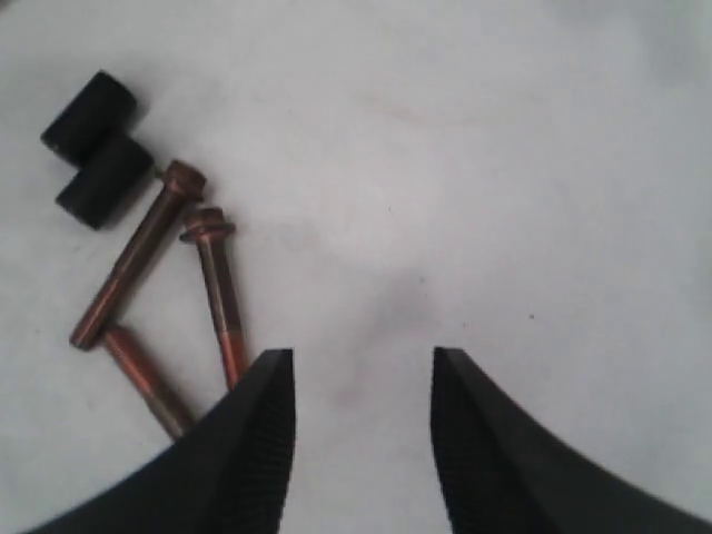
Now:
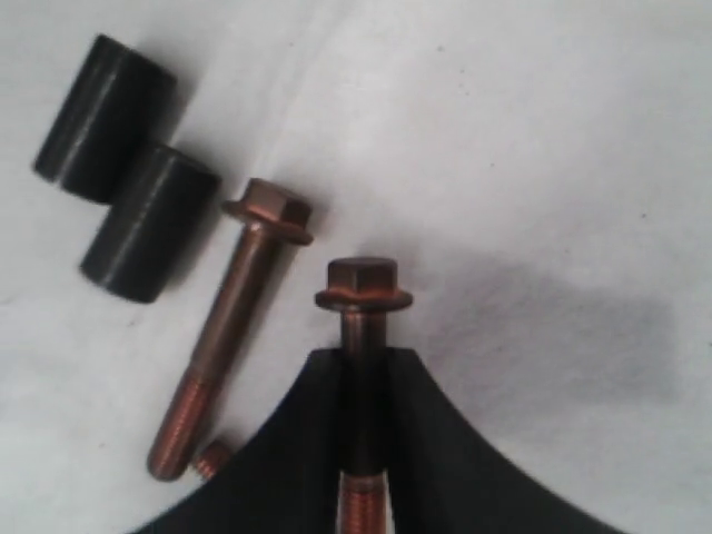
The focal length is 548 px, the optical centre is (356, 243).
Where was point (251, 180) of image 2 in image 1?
[174, 160]
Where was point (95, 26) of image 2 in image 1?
[87, 72]
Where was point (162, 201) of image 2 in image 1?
[117, 165]
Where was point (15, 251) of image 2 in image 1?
[2, 197]
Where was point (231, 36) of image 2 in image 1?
[170, 89]
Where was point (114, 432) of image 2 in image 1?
[47, 322]
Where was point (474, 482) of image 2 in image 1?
on the gripper
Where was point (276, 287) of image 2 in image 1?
[176, 235]
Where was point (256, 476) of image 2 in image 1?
on the gripper
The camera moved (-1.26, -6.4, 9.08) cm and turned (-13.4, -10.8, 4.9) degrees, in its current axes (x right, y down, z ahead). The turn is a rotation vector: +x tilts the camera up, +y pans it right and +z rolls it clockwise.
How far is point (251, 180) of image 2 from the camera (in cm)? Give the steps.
Match in image 1: (174, 160)
Lens distortion: small
Corrected for the turn = (174, 160) rotated by (13.4, 10.8, -4.9) degrees = (264, 41)
Parallax in y = 41 - 180 = -139 px
Pixels from centre = 41 - 243 = -202 px
Depth = (focal length * move down - pixels from centre * move ahead) / parallax = (548 * (-6.4) - (-202) * 9.08) / (-139) = (-3507.2 - (-1834.16)) / (-139) = -1673.04 / (-139) = 12.0 cm
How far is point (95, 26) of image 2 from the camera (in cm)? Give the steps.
Match in image 1: (87, 72)
Lens distortion: small
Corrected for the turn = (87, 72) rotated by (13.4, 10.8, -4.9) degrees = (167, -42)
Parallax in x = 167 - 95 = 72 px
Pixels from centre = 167 - 356 = -189 px
Depth = (focal length * move right - pixels from centre * move ahead) / parallax = (548 * (-1.26) - (-189) * 9.08) / 72 = (-690.48 - (-1716.12)) / 72 = 1025.64 / 72 = 14.2 cm
